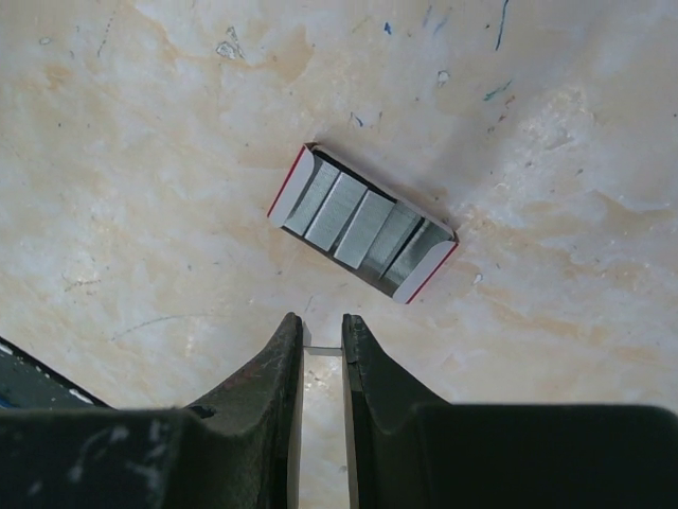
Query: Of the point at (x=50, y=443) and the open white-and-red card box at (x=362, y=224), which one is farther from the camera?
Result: open white-and-red card box at (x=362, y=224)
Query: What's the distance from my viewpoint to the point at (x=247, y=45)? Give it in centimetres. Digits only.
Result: 17.6
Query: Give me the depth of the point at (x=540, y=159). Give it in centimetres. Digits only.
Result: 16.8
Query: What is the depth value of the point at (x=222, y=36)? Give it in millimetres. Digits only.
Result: 176
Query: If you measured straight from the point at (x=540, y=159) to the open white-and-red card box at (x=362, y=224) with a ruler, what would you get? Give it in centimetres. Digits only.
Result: 7.2
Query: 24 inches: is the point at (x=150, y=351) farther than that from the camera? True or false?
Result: False
